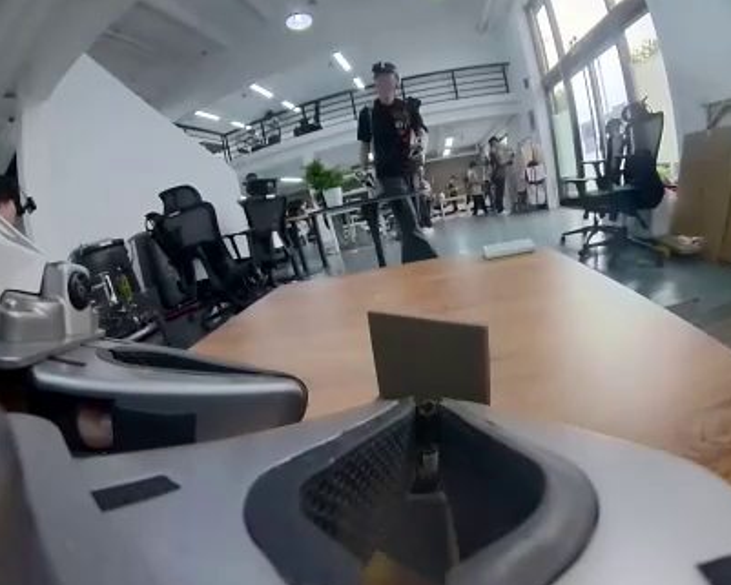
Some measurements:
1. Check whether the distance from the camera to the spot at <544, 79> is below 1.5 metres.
No
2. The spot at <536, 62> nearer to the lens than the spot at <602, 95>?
No
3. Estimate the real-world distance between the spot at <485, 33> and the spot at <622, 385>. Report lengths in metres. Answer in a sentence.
It comes to 7.04 metres.
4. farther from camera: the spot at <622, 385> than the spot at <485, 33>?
No
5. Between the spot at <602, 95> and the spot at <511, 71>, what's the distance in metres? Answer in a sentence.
I'd say 2.78 metres.
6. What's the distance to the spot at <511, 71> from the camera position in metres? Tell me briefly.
Maybe 4.02 metres.
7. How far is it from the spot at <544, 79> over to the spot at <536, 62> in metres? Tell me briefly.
Just about 0.37 metres.
